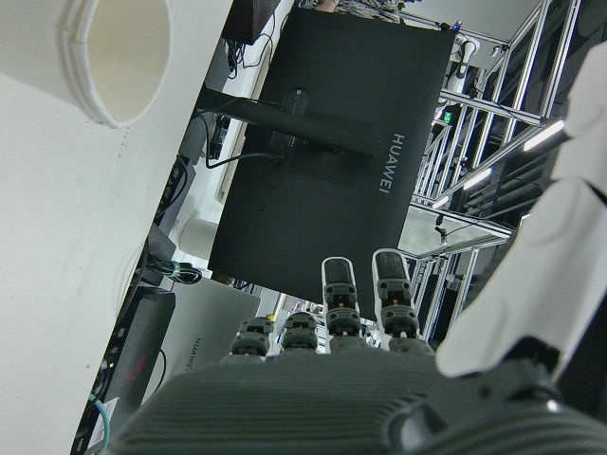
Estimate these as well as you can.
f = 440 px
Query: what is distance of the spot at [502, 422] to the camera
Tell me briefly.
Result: 0.071 m.
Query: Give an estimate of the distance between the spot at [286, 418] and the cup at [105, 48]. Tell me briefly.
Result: Around 0.260 m, point to point.
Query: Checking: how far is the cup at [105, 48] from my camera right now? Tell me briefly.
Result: The cup at [105, 48] sits about 0.266 m away.
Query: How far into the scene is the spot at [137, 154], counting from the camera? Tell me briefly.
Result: That's 0.495 m.
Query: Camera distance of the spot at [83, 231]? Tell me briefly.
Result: About 0.440 m.
